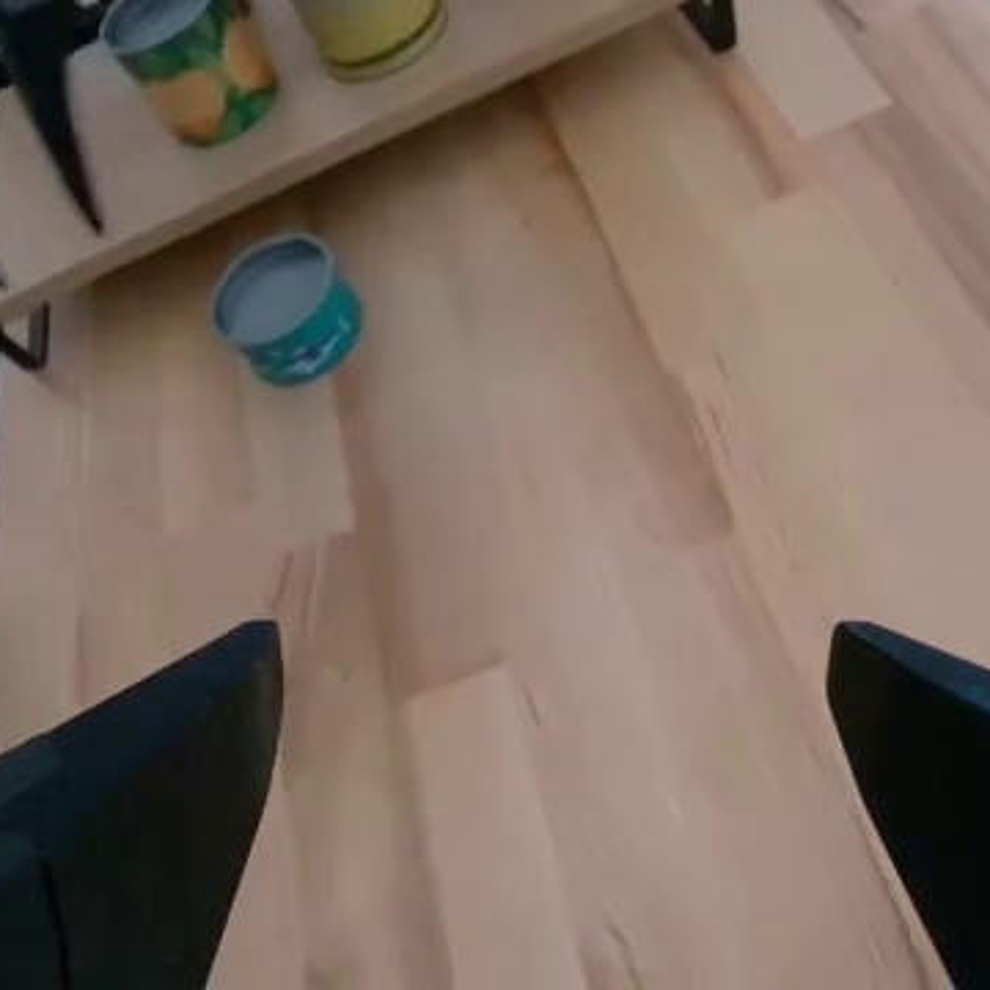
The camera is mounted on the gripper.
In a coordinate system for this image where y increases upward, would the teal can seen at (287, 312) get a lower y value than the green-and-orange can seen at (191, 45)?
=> Yes
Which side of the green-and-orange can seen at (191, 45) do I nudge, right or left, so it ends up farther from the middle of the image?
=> Right
